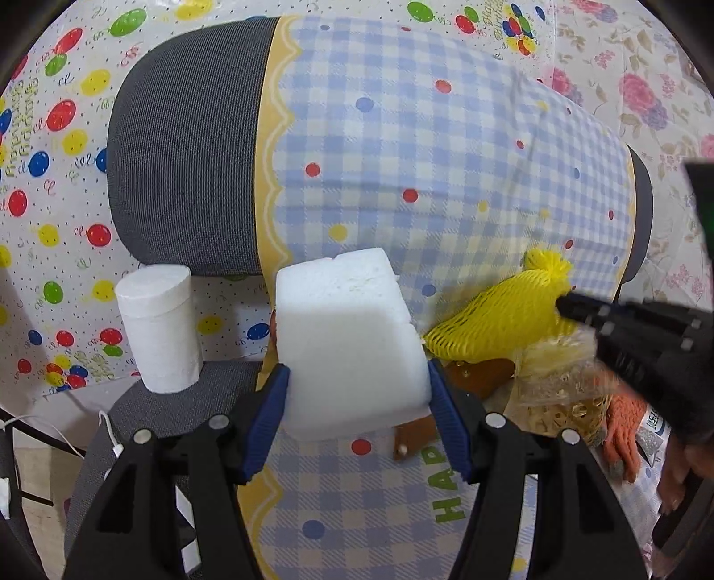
closer one? the blue checked cloth / the white foam cylinder
Options: the white foam cylinder | the blue checked cloth
-> the white foam cylinder
Depth-wise, which is further back, the grey chair seat or the white foam block?
Options: the grey chair seat | the white foam block
-> the grey chair seat
distance camera the hat
Options: 13 inches | 4 inches | 6 inches | 9 inches
-> 9 inches
